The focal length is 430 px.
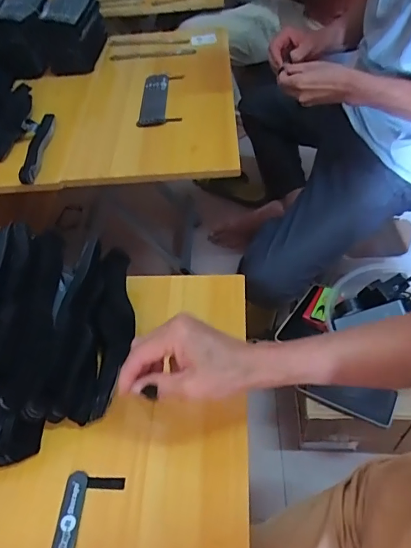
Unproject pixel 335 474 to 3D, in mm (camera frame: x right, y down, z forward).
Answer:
(259, 399, 852)

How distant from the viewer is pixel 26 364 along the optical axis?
40.8 centimetres

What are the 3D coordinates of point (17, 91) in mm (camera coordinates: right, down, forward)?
(-367, -355, 832)

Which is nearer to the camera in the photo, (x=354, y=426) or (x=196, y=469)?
(x=196, y=469)

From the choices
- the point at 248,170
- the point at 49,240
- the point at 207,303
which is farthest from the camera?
the point at 248,170

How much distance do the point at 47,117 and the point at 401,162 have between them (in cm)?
68.4

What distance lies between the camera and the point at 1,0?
3.049 feet

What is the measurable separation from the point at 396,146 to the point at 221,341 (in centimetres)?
64.1

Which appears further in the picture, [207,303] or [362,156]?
[362,156]

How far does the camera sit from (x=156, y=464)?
0.402 meters

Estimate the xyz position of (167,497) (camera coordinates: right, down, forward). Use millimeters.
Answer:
(-35, 202, 386)

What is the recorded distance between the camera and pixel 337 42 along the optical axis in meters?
0.885

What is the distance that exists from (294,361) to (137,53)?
98.2cm

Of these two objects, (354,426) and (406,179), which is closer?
(354,426)

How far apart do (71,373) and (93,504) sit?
12.0 cm

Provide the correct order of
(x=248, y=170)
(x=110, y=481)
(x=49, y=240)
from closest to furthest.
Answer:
1. (x=110, y=481)
2. (x=49, y=240)
3. (x=248, y=170)

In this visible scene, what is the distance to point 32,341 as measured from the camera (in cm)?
42.4

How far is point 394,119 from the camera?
0.779 m

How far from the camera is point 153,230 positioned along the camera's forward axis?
1.219 metres

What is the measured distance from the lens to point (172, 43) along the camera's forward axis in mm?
1052

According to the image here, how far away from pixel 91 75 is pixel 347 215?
2.091ft

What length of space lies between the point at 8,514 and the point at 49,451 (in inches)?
2.44

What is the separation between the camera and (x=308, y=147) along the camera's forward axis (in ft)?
3.682
